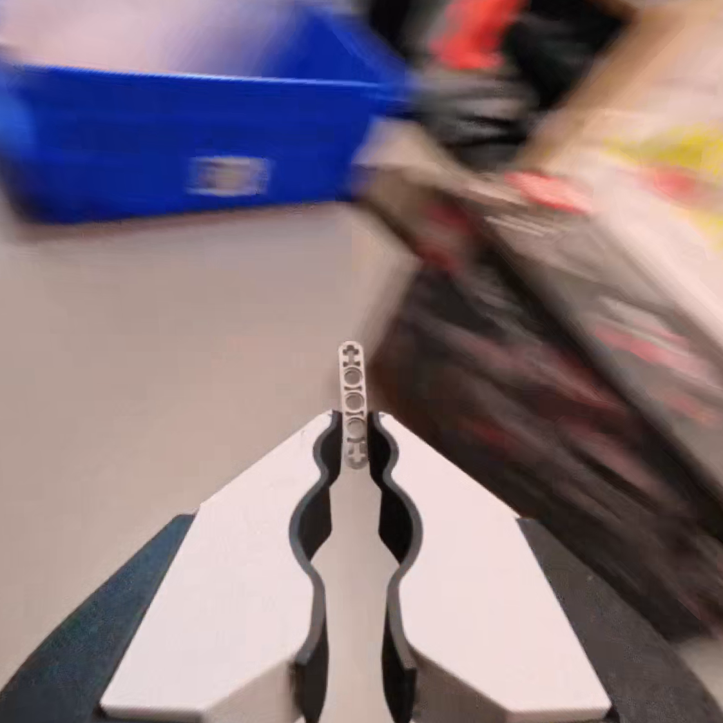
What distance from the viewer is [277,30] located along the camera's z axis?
0.55 meters

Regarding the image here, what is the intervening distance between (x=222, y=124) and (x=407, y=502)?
37.1 centimetres

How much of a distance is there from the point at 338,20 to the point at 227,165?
0.623 ft

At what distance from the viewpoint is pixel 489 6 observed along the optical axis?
2.67 metres

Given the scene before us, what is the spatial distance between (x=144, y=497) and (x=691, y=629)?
0.27 m

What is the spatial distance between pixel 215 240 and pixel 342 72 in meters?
0.20

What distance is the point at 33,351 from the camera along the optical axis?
30.8 centimetres

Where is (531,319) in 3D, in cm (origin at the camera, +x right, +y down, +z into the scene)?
(7.9, -1.6, 25.3)

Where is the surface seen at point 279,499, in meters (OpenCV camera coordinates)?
(-0.016, 0.027, 0.095)

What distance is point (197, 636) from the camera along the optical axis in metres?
0.07

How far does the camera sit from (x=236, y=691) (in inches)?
2.27

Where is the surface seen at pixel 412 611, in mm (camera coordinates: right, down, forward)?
(7, 37, 70)

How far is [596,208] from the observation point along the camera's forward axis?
35.9cm

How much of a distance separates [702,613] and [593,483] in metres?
0.07

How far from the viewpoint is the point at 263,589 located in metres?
0.07

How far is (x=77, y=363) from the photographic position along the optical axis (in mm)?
312

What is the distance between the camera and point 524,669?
0.201 ft
